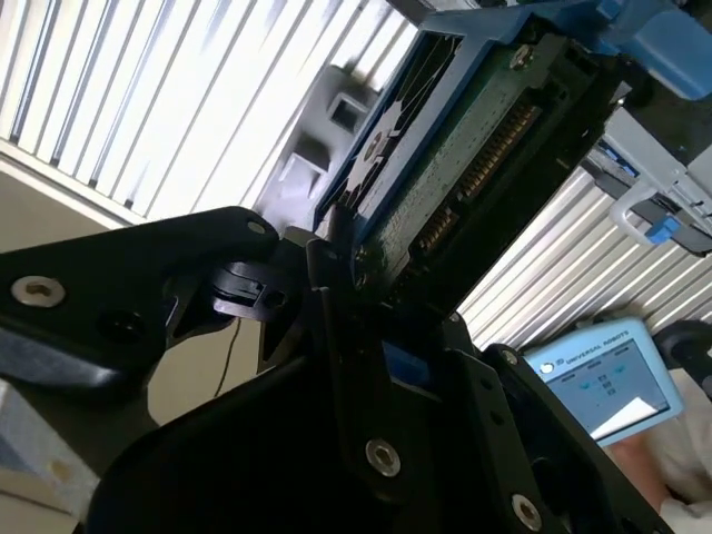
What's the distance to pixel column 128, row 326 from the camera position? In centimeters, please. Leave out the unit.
7.1

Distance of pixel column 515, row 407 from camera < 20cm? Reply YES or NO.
YES

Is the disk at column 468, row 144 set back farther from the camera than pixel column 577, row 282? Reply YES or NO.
NO

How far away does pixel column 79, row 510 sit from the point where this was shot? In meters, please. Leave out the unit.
0.060

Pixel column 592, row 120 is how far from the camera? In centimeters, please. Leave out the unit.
9.1

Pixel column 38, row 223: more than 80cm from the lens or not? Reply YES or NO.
NO

